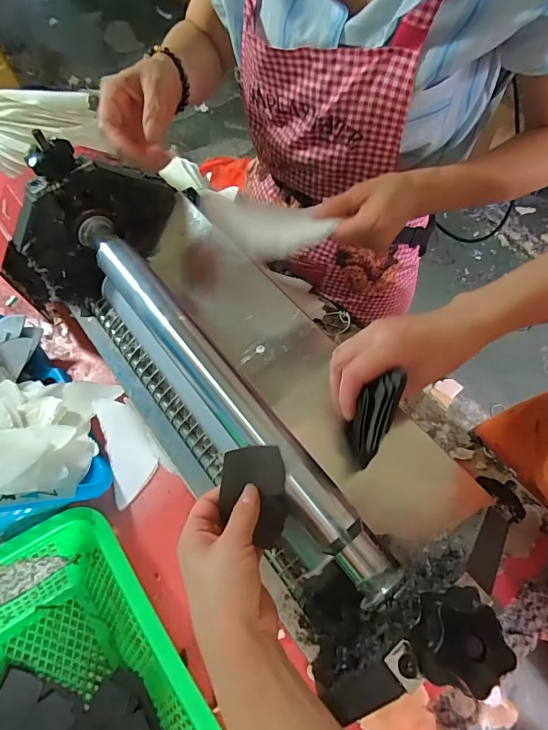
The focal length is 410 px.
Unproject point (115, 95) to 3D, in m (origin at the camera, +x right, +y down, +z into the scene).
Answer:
(-0.143, -0.243, 0.358)

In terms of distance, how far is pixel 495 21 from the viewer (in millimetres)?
321

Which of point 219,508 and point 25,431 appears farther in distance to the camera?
point 25,431

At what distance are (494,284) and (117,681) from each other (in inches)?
22.25

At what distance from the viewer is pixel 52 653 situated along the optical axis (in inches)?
18.78

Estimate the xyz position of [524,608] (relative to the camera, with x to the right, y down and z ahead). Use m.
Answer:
(0.283, 0.274, 0.469)

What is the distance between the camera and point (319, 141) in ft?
1.478

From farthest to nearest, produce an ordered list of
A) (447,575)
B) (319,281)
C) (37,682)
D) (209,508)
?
1. (319,281)
2. (37,682)
3. (209,508)
4. (447,575)

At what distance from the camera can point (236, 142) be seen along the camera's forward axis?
1.884m

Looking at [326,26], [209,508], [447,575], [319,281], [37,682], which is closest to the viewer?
[447,575]

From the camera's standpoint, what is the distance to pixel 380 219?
39.0 centimetres

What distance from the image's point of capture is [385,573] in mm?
301

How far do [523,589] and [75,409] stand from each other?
602 mm

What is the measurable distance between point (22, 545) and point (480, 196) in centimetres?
61.2

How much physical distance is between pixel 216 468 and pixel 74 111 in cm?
46.6

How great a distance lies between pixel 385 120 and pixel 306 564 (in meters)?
0.429

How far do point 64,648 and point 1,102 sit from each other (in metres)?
0.630

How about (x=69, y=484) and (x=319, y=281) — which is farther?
(x=319, y=281)

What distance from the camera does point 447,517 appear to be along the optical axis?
880mm

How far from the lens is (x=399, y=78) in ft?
1.202

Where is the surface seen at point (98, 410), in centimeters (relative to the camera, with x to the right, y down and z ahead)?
(-24.7, 6.3, 57.2)

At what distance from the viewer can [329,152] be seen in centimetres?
45.5

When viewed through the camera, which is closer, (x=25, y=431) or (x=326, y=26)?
(x=326, y=26)
